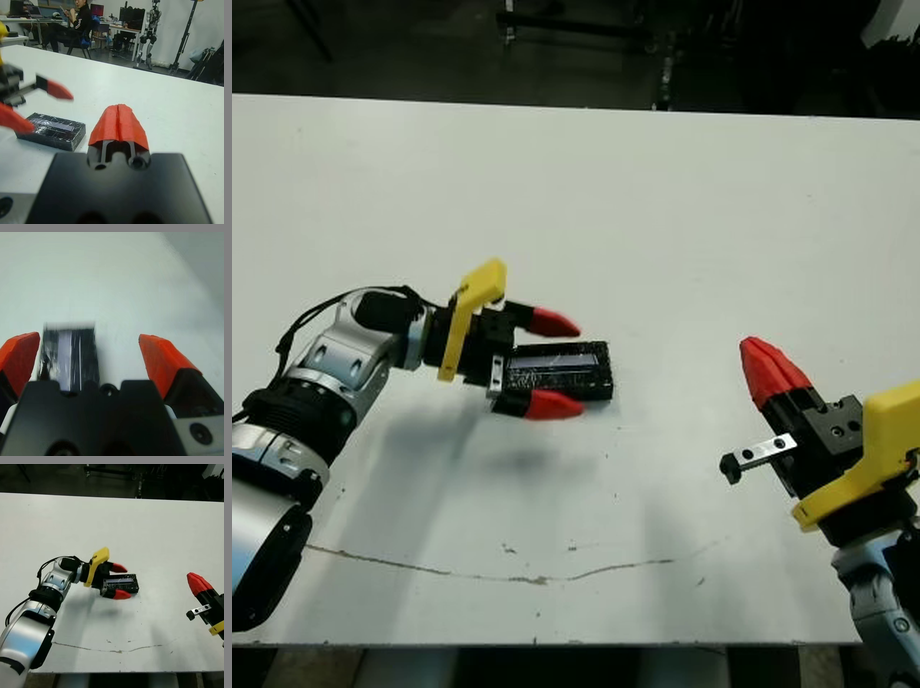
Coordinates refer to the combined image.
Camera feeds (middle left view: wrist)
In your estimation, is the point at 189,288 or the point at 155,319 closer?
the point at 155,319

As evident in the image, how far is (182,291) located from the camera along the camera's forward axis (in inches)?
11.89

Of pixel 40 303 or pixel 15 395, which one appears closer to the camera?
pixel 15 395

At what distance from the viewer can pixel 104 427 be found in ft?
0.141

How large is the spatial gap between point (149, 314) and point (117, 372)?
0.121 m

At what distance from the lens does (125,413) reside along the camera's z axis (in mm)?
48

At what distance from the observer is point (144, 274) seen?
31.7 cm

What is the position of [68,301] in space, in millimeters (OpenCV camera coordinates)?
(-71, -70, 225)

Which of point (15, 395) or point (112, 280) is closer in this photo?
point (15, 395)

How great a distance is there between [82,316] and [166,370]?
6.06 inches

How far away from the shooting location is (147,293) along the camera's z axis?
0.908 feet

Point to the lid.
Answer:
(72, 357)

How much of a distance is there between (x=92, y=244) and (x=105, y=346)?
1.012 feet

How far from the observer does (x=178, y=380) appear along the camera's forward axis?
82 mm

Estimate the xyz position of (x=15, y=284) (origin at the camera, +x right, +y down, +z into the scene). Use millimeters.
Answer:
(-169, -104, 227)

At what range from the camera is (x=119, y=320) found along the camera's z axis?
21.7 cm

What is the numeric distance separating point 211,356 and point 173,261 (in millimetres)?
267

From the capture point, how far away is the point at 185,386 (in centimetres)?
7.9
